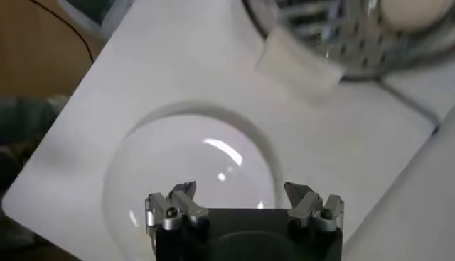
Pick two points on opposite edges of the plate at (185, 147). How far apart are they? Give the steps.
Physical size ≈ 29.4 cm
Edge pixels: (104, 212), (255, 145)
Size in pixels = √((255 - 104)² + (212 - 145)²) = 165 px
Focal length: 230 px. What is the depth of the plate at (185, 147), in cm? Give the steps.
Depth = focal length · physical size / size in pixels = 230 · 29.4 / 165 = 41.0 cm
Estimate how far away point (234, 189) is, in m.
0.442
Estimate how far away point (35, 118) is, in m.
0.966
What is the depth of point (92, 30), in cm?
88.8
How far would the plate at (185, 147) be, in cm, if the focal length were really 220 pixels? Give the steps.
Depth = focal length · physical size / size in pixels = 220 · 29.4 / 165 = 39.2 cm
